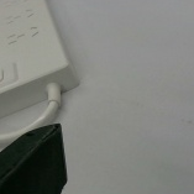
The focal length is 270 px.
(1) In three-dimensional space, how far apart are point (105,63) and the power strip at (14,47)? Give it in millimetres.
Solution: About 89mm.
(2) Compare the depth of point (133,160) and the power strip at (14,47). Which is farther?
Solution: The power strip at (14,47).
(3) How far off is point (186,26) from whoever took this picture? Give it in millimetres.
Solution: About 272mm.
(4) Which is nearer to the camera, would you say: point (106,26) or point (72,129)?
Solution: Point (72,129).
(5) How much distance lies between point (6,162) and point (133,160), point to point? Give it in millimetres.
Solution: About 121mm.
(6) How far off is point (105,63) from whoever took this picture? Give it in millimetres.
Solution: About 267mm.
